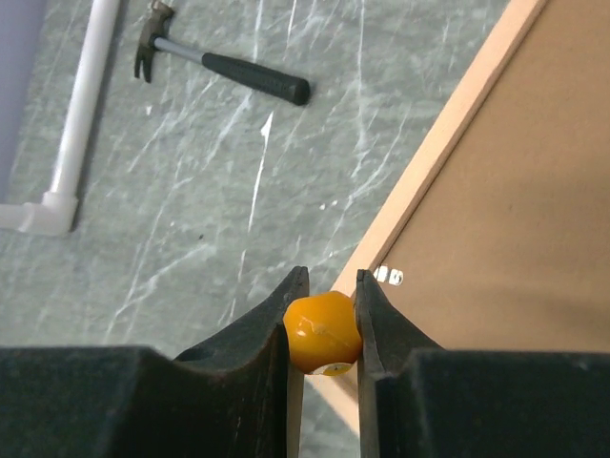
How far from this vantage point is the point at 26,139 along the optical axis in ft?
2.095

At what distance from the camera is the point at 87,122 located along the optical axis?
0.506 metres

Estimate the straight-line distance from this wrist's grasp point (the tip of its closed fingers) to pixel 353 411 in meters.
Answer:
0.100

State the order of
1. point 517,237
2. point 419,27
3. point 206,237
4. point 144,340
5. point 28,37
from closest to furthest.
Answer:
point 517,237 → point 419,27 → point 206,237 → point 144,340 → point 28,37

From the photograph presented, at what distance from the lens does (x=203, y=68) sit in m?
0.408

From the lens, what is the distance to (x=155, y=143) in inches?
17.33

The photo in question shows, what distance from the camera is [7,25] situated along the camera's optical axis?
646 mm

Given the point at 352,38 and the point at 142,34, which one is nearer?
the point at 352,38

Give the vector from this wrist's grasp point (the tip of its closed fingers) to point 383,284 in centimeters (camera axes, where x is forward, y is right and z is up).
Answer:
(10.6, 3.9, -1.7)

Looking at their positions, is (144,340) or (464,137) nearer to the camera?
(464,137)

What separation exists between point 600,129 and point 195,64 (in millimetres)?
358

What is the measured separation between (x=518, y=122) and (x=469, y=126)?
0.028 meters

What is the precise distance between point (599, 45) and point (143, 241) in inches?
15.98

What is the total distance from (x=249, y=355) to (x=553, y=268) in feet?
0.601

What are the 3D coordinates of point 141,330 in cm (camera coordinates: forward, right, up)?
(41.8, -15.7, -9.8)

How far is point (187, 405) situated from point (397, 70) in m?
0.280

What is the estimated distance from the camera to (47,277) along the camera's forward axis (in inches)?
21.61

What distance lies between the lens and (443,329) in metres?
0.228

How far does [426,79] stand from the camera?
0.263 m

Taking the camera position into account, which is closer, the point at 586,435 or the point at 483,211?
the point at 586,435

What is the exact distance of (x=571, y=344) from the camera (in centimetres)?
18.8

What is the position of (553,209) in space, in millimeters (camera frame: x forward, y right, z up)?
(200, 128, 10)

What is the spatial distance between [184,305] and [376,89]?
24.9 cm

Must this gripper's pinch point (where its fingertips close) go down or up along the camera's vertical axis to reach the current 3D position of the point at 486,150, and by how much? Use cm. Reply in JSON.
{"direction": "up", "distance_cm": 6.3}

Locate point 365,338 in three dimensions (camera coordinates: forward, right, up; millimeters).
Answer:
(87, 13, -23)

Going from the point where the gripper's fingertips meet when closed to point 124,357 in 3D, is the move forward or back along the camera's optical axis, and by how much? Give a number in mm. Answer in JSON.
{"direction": "back", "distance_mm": 114}

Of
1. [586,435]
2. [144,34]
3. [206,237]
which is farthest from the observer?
[144,34]
